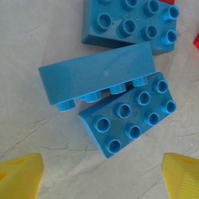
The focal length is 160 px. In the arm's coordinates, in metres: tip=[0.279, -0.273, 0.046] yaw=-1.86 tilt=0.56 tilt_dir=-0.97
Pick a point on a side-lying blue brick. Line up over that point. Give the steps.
Side-lying blue brick: at (97, 76)
Going straight down, the gripper lands at: (88, 147)
Offset right in the image ≈ -0.005 m (as if seen from straight overhead; perspective puts the point's pixel right of the landing spot)
Offset up in the image ≈ 0.048 m
Image right, in the arm's axes = (cos(yaw), sin(yaw)) = (cos(-1.86), sin(-1.86)) = (-0.285, -0.958)
Image up, in the arm's axes = (-sin(yaw), cos(yaw)) = (0.958, -0.285)
Move = offset right × image right + offset up × image up = -0.005 × (-0.285, -0.958) + 0.048 × (0.958, -0.285) = (0.047, -0.009) m
Goal = tip + move = (0.279, -0.273) + (0.047, -0.009) = (0.326, -0.282) m
Distance to move = √(0.047² + (-0.009)²) = 0.048 m
Lined up before moving (within 0.02 m)? 0.048 ≥ 0.02, so no
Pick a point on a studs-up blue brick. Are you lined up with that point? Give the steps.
Studs-up blue brick: at (128, 116)
Going straight down, the gripper lands at: (88, 147)
Offset right in the image ≈ 0.021 m
Offset up in the image ≈ 0.025 m
Image right, in the arm's axes = (cos(yaw), sin(yaw)) = (cos(-1.86), sin(-1.86)) = (-0.285, -0.958)
Image up, in the arm's axes = (-sin(yaw), cos(yaw)) = (0.958, -0.285)
Move = offset right × image right + offset up × image up = 0.021 × (-0.285, -0.958) + 0.025 × (0.958, -0.285) = (0.018, -0.027) m
Goal = tip + move = (0.279, -0.273) + (0.018, -0.027) = (0.297, -0.300) m
Distance to move = √(0.018² + (-0.027)²) = 0.032 m
Lined up (within 0.02 m)? 0.032 ≥ 0.02, so no
